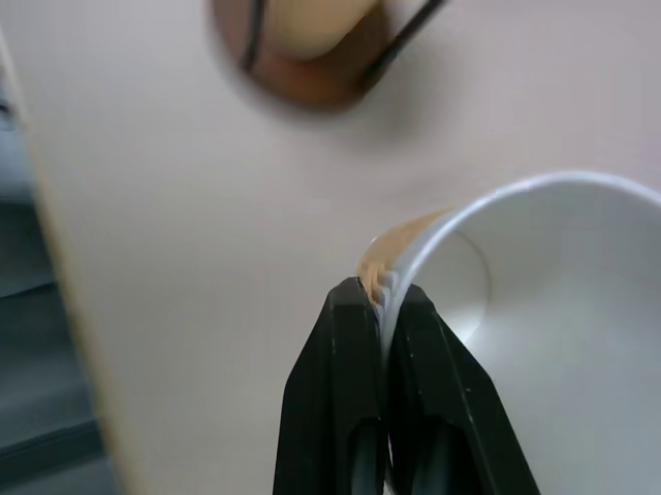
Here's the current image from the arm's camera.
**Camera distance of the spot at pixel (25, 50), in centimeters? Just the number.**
19.9

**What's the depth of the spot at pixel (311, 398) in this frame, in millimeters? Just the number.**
62

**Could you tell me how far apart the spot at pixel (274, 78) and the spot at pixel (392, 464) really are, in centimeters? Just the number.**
21.1

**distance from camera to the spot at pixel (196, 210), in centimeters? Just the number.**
22.3

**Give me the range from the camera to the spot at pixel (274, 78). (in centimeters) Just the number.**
22.8

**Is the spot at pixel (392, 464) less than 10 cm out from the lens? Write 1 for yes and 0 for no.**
1

